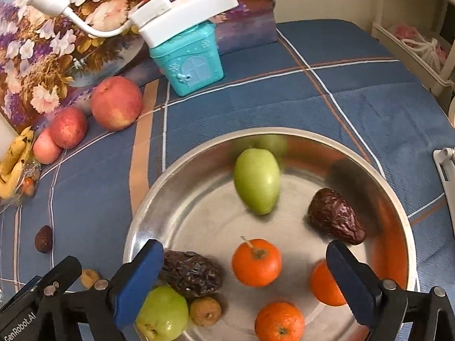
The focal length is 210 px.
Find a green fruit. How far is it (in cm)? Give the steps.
Pixel: (256, 173)
Edges: (255, 213), (258, 148)
Span in pixels = √((258 − 255)² + (213 − 148)²) = 65 px
Actual span ≈ 5.0 cm
Depth = focal length × actual span / span in pixels = 210 × 5.0 / 65 = 16.2 cm
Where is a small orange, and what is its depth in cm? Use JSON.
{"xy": [323, 285], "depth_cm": 11.7}
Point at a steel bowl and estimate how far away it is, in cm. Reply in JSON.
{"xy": [193, 208], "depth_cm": 17.8}
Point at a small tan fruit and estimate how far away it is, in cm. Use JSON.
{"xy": [206, 311], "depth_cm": 12.7}
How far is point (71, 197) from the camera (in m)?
0.214
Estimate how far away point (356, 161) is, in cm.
14.2
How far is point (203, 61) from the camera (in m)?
0.211
